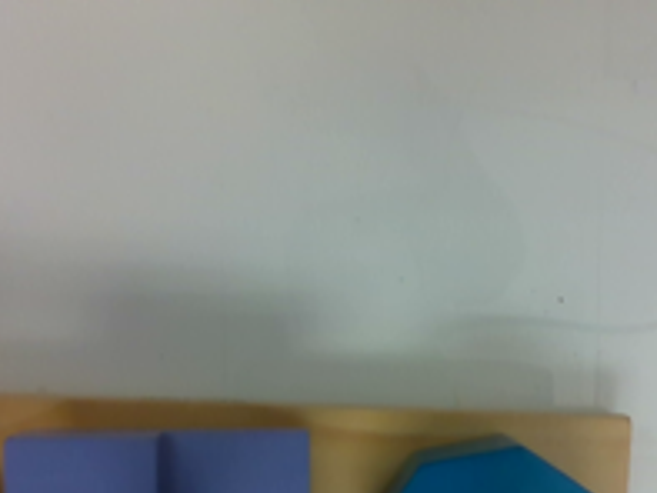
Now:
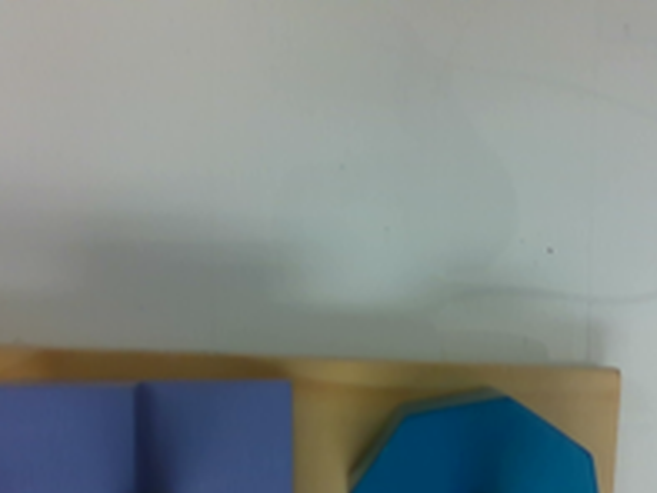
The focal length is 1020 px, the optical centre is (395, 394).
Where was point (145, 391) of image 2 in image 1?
[166, 441]
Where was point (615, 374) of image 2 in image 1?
[625, 421]
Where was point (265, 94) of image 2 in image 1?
[282, 151]
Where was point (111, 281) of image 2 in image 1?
[133, 331]
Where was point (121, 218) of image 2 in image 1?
[143, 270]
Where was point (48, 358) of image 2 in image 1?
[71, 407]
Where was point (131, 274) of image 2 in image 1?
[152, 325]
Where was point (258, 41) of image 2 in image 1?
[276, 100]
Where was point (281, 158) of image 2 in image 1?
[298, 211]
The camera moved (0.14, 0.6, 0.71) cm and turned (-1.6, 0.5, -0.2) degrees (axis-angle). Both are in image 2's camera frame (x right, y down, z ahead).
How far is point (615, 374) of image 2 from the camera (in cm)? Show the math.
Match in image 1: (625, 421)
Lens distortion: small
Corrected for the turn = (625, 421) rotated by (1.6, -0.5, 0.2) degrees = (616, 393)
Disparity in y = 393 − 374 = 19 px
Pixels from centre = 393 − 394 = -1 px
Depth = (focal length × move down − pixels from centre × move ahead) ÷ disparity = (1020 × 0.6 − (-1) × 0.71) ÷ 19 = (612 − (-0.71)) ÷ 19 = 612.71 ÷ 19 = 32.2 cm
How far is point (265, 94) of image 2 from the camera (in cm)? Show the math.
Match in image 1: (282, 151)
Lens distortion: small
Corrected for the turn = (282, 151) rotated by (1.6, -0.5, 0.2) degrees = (273, 120)
Disparity in y = 120 − 94 = 26 px
Pixels from centre = 120 − 394 = -274 px
Depth = (focal length × move down − pixels from centre × move ahead) ÷ disparity = (1020 × 0.6 − (-274) × 0.71) ÷ 26 = (612 − (-194.54)) ÷ 26 = 806.54 ÷ 26 = 31.0 cm
